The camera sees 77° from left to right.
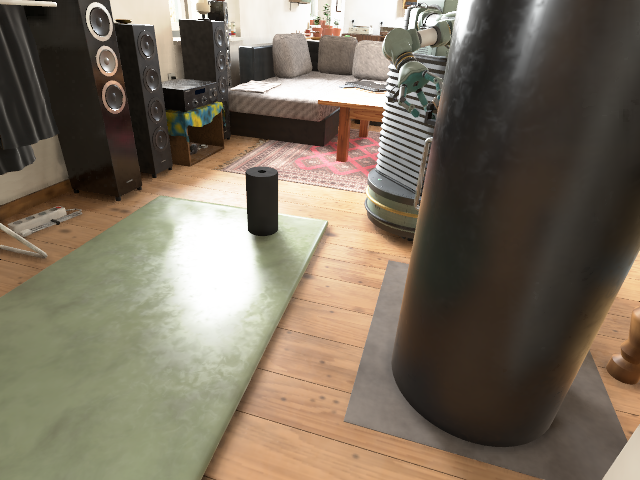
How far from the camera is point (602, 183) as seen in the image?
0.69 metres

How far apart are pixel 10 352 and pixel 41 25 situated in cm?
157.1

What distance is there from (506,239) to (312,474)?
0.71 meters

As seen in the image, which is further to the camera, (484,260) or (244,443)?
(244,443)

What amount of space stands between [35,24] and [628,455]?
8.659ft

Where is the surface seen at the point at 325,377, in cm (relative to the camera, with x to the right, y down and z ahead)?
(1.7, 42.3, 122.9)

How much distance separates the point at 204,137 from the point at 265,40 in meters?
1.93

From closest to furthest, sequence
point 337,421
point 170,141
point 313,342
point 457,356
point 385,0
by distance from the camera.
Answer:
point 457,356 → point 337,421 → point 313,342 → point 170,141 → point 385,0

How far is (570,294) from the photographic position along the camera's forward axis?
809 mm

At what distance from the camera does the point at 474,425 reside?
3.370ft

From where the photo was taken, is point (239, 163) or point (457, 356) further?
point (239, 163)

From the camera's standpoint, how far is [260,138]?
139.07 inches

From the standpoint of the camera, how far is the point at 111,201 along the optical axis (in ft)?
7.41

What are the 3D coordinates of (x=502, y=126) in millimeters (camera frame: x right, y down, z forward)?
(331, -206, 724)

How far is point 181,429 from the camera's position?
1.01m

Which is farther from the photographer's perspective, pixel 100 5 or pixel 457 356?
pixel 100 5

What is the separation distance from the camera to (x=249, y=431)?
1.06 meters

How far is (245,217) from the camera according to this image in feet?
6.84

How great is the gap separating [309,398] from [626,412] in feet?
3.05

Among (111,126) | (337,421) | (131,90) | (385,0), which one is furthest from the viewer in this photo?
(385,0)

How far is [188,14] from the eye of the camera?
11.392 feet

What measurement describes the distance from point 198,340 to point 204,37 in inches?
99.30

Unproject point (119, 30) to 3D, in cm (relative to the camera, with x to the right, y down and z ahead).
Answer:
(-110.7, -115.6, 220.5)
